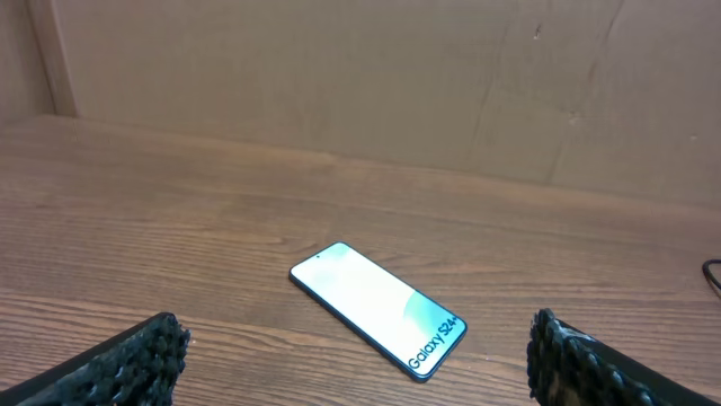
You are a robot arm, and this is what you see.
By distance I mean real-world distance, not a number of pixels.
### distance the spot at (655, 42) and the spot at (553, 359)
About 0.630m apart.

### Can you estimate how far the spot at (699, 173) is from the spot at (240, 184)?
Looks like 0.738m.

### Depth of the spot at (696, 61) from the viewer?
0.527m or so.

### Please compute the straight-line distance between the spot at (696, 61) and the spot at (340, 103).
It's about 0.526m.

